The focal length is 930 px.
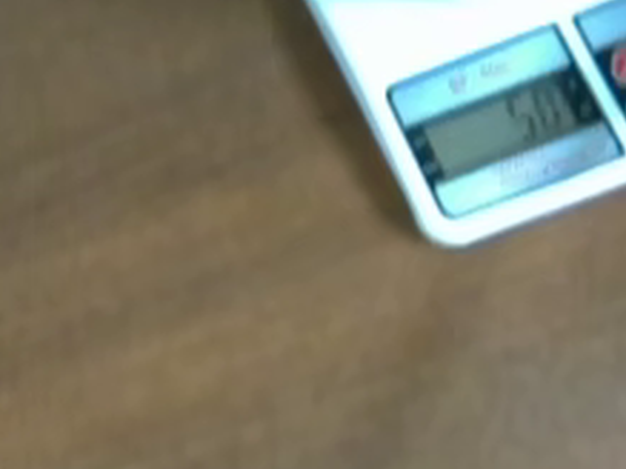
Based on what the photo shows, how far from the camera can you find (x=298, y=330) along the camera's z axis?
34.6cm

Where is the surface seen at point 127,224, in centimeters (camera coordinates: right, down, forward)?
(-7.2, -0.4, 35.7)

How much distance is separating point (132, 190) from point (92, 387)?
0.264ft

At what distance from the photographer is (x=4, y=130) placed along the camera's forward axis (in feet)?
1.215

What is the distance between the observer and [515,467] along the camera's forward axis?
33.3 centimetres

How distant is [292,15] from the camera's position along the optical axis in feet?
1.294

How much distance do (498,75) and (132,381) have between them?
17.4 centimetres

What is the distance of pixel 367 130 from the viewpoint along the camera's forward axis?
37.7 cm

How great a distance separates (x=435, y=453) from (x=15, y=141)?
0.201 m

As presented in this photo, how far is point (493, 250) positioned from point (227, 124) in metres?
0.111

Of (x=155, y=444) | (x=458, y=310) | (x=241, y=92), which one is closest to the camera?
(x=155, y=444)

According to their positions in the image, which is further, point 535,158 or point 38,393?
point 535,158

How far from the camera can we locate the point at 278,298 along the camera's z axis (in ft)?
1.148

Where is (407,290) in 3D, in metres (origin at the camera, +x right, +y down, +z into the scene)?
(0.032, 0.020, 0.354)

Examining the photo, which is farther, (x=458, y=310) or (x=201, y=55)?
(x=201, y=55)

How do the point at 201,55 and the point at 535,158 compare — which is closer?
the point at 535,158

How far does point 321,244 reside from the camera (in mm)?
359

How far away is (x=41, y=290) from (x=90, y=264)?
21 millimetres

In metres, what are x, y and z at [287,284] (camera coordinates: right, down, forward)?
(-0.011, 0.019, 0.352)

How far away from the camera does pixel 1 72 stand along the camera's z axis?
380 mm

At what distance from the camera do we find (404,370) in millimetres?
343

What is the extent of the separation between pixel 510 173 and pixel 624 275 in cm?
5.4

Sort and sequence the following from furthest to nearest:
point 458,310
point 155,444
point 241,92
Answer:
point 241,92
point 458,310
point 155,444
